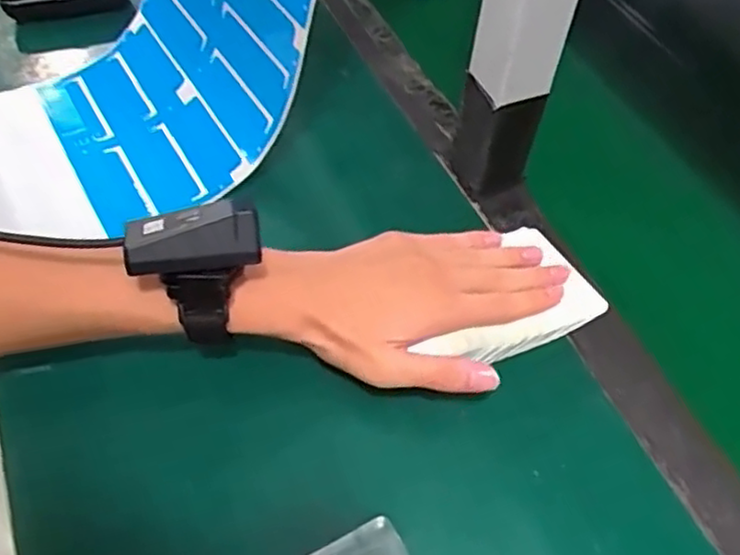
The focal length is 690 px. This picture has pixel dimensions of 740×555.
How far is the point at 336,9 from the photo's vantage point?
2.081ft

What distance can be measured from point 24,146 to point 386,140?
0.32m

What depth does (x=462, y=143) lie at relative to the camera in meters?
0.49

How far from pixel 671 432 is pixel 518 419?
95 millimetres

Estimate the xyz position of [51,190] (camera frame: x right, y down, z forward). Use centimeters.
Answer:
(-30.4, -8.3, 66.0)

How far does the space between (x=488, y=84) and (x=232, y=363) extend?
0.784 feet

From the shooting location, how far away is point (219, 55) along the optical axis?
20.09 inches

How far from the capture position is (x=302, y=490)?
385mm

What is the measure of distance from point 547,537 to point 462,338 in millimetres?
121

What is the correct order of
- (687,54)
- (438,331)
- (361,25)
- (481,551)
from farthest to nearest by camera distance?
1. (687,54)
2. (361,25)
3. (438,331)
4. (481,551)

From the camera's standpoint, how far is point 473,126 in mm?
472

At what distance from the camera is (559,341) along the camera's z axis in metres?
0.44

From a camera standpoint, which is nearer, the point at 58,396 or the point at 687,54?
the point at 58,396

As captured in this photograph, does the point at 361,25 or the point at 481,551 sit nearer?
the point at 481,551

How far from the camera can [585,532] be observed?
0.38m

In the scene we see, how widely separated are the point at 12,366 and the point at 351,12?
413 mm

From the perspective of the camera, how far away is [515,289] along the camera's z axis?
43.6 cm

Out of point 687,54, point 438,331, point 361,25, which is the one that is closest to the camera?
point 438,331

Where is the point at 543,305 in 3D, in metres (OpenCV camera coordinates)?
(0.111, 0.018, 0.438)

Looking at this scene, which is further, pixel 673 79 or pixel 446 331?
pixel 673 79

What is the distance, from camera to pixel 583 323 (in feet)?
1.46

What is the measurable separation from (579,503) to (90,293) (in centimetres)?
29.3

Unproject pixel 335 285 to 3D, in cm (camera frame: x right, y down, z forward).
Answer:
(-2.0, 0.5, 40.3)
